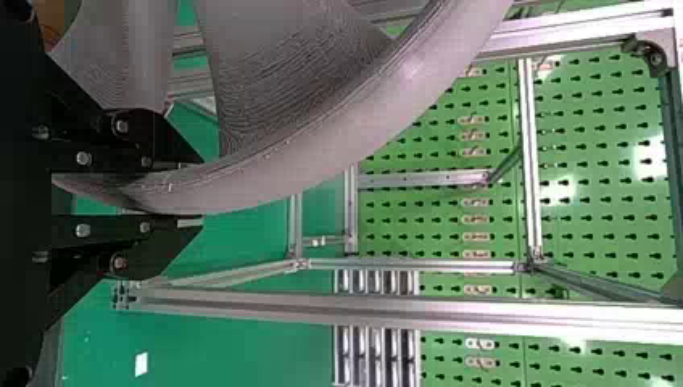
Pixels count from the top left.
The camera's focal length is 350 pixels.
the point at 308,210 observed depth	78.5 cm
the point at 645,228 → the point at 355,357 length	84.4 cm
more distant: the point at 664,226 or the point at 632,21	the point at 664,226
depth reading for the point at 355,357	92.0 cm
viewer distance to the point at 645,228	91.4 cm
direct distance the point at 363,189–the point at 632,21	89.7 cm
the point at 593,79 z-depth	97.1 cm
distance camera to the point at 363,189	111.1 cm
